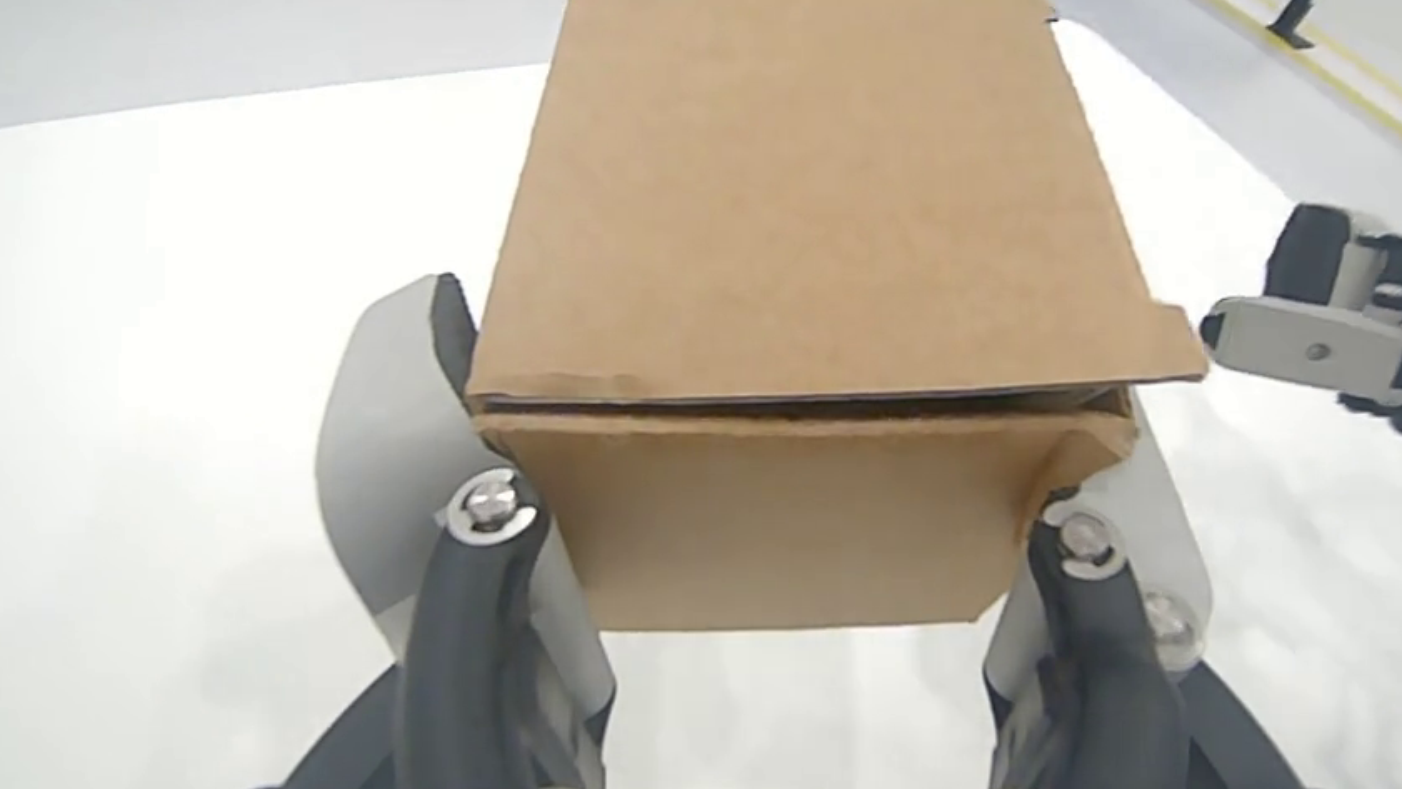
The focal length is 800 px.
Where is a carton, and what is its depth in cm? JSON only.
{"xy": [799, 277], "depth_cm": 9.9}
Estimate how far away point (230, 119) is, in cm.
31.6
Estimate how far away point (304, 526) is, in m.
0.23
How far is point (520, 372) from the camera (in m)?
0.09
